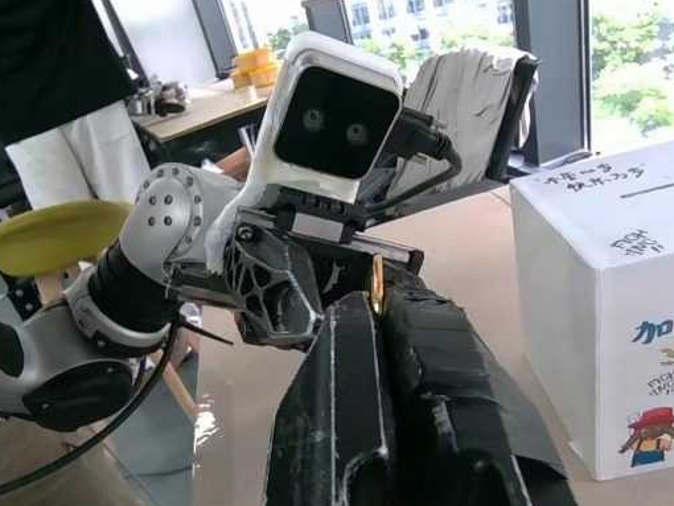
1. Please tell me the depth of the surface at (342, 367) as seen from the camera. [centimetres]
Roughly 6.7 cm.
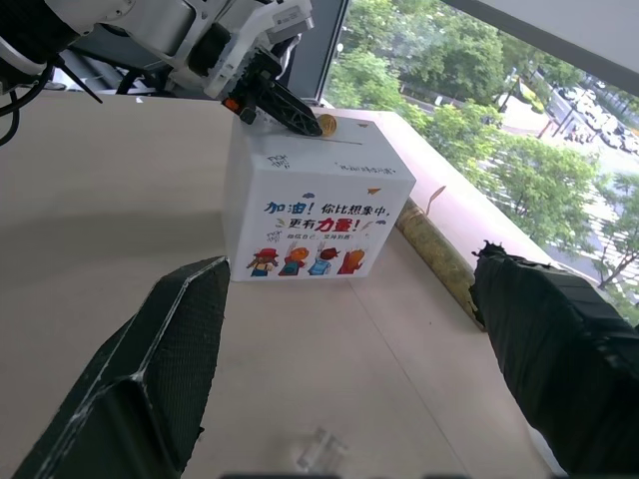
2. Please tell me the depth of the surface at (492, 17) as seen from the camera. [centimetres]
Roughly 78.9 cm.
